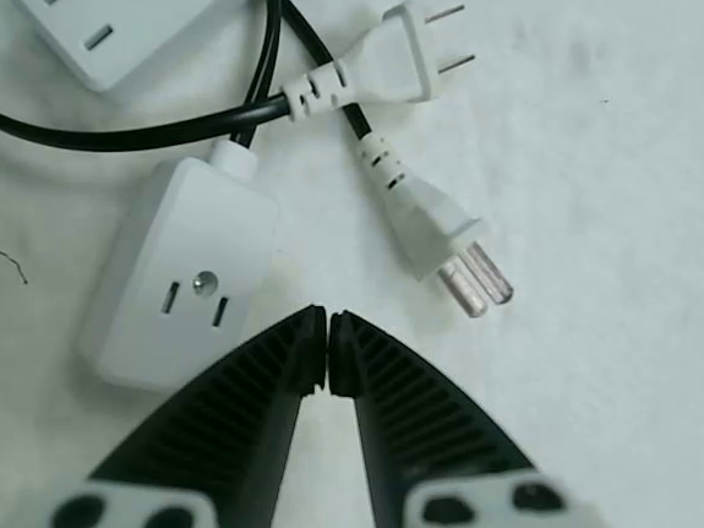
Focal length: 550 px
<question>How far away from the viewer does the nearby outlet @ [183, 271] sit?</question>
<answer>4.5 inches</answer>
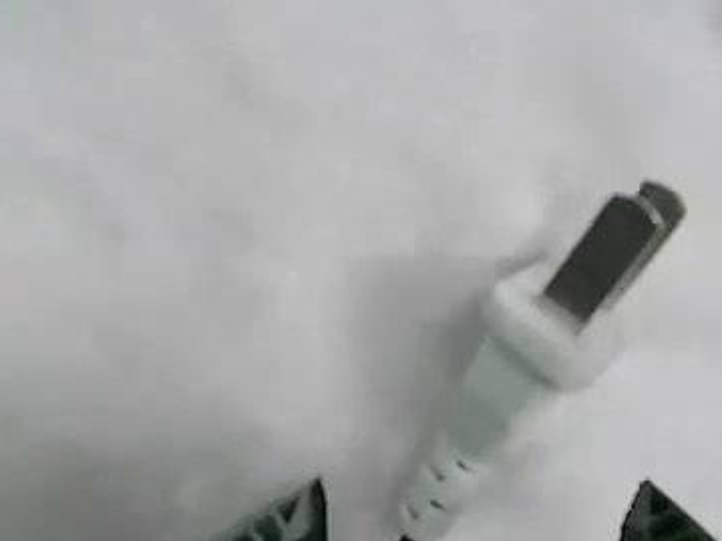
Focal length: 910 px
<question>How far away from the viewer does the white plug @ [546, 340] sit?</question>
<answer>4.2 inches</answer>
